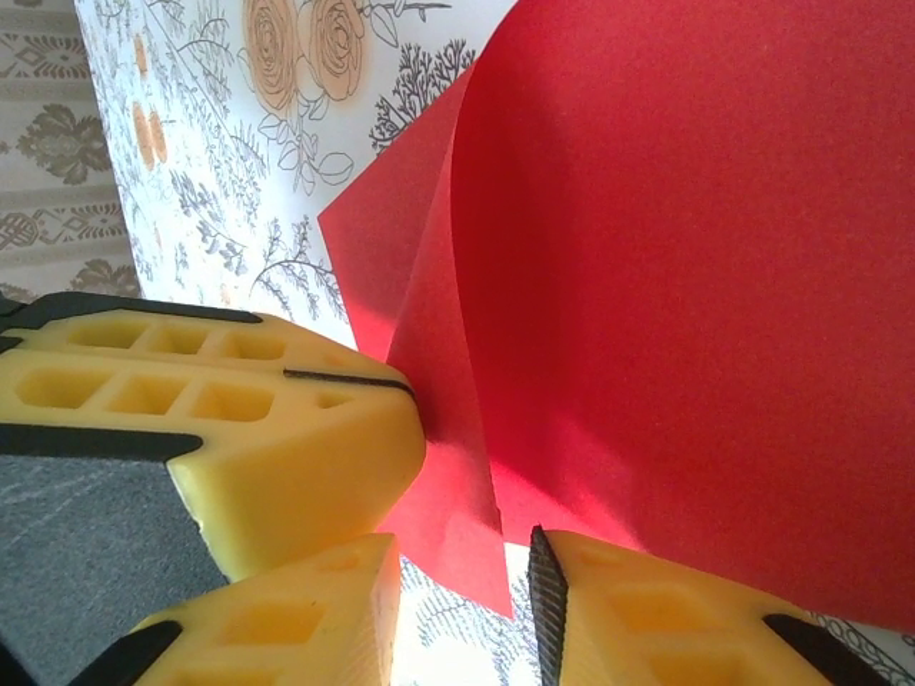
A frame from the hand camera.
What's the sideways correction so the jaws line up with the sheet at (686, 256)? -> 30 millimetres right
From the wrist camera's point of view, how high or low is the sheet at (686, 256) relative to the gripper's aim? -> 50 millimetres up
